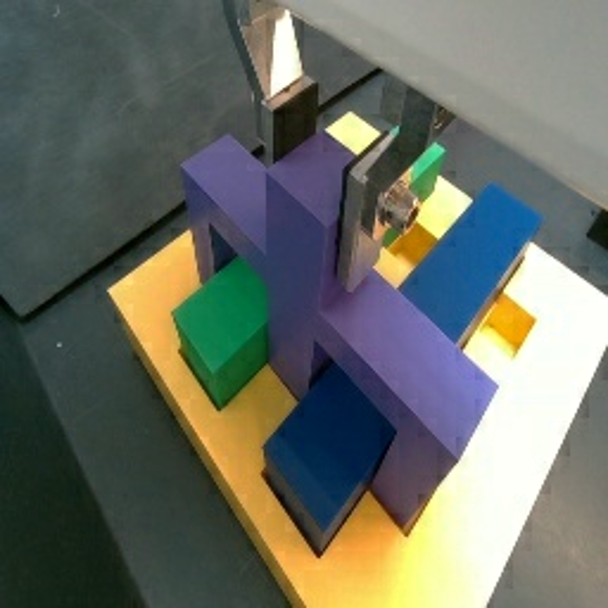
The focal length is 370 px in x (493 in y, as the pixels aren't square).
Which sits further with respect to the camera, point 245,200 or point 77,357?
point 77,357

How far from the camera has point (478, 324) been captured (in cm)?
22.3

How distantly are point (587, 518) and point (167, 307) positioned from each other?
273 mm

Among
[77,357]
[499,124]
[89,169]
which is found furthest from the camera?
[89,169]

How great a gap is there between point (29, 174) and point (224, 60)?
7.33 inches

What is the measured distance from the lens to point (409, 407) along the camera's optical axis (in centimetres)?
13.1

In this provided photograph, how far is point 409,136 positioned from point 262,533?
0.138 meters

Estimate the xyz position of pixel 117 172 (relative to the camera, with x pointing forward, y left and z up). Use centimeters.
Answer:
(31.0, 15.0, 8.5)

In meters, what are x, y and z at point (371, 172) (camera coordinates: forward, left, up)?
(0.108, -0.022, 0.029)

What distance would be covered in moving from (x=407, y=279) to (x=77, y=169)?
262mm

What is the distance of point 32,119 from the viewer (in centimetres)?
27.8

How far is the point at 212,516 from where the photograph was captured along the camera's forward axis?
0.722 feet

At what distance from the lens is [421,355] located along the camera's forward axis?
0.140m

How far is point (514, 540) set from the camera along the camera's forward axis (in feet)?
0.550

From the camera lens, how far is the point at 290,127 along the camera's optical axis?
0.134m

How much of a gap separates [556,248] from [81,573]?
396 mm

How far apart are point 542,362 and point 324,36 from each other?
33.8 cm

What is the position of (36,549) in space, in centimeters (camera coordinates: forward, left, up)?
(15.6, 11.0, -7.7)

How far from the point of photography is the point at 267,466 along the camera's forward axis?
0.550ft

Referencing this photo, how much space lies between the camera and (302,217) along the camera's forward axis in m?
0.128

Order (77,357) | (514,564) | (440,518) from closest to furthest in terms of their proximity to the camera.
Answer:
(440,518) → (514,564) → (77,357)

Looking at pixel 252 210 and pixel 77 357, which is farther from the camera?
pixel 77 357

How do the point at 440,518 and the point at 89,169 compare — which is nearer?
the point at 440,518
